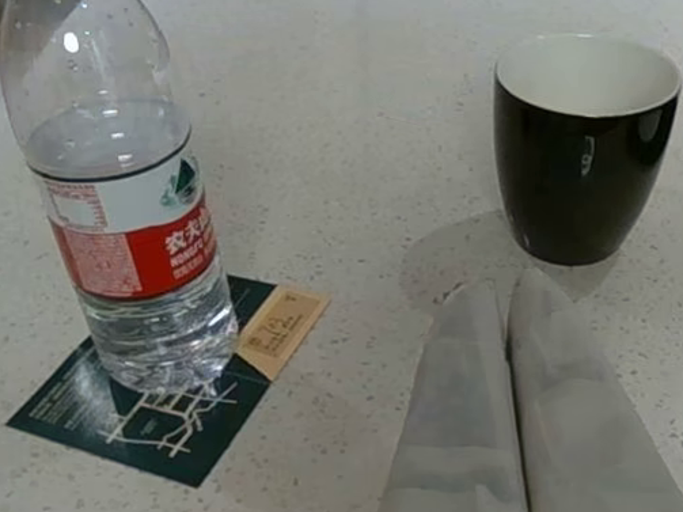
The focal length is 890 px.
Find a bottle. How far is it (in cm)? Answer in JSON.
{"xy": [98, 118], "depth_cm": 30.9}
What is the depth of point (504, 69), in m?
0.446
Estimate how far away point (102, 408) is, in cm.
39.0
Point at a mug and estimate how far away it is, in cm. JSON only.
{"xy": [587, 88], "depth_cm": 47.0}
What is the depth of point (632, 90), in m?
0.457
